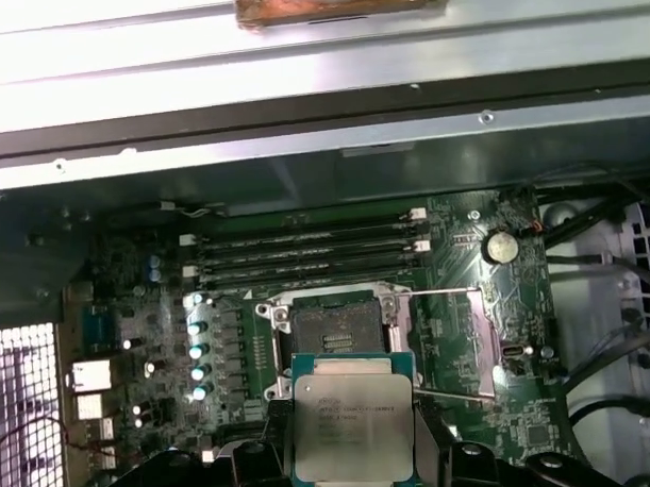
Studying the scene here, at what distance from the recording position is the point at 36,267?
20.5 centimetres

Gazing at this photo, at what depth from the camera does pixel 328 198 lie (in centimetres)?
26.3

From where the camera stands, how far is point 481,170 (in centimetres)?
23.4

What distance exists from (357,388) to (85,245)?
7.06 inches

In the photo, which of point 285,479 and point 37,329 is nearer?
point 285,479

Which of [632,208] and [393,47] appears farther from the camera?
[393,47]

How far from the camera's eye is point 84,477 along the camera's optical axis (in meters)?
0.250

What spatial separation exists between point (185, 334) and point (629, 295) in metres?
0.301

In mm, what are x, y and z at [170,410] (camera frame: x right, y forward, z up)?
(-101, 274, -110)

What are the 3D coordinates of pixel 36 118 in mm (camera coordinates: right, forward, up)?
(-213, 312, 92)

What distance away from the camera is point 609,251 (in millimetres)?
286

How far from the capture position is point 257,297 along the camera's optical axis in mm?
279

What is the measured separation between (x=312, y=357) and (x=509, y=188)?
7.65 inches

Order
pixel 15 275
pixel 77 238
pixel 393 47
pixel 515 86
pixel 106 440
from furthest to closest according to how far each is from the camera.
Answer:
1. pixel 393 47
2. pixel 106 440
3. pixel 77 238
4. pixel 15 275
5. pixel 515 86

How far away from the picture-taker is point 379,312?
271 millimetres

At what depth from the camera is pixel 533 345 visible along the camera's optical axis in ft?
0.891

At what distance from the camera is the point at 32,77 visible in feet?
1.033

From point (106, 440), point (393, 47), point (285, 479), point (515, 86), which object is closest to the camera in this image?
point (285, 479)

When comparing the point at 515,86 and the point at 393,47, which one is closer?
the point at 515,86

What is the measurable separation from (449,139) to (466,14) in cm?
23.0

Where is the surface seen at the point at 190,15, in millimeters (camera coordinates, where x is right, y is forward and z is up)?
(-100, 316, 170)

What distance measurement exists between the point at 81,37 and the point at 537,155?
0.327m

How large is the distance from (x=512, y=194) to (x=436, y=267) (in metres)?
0.070
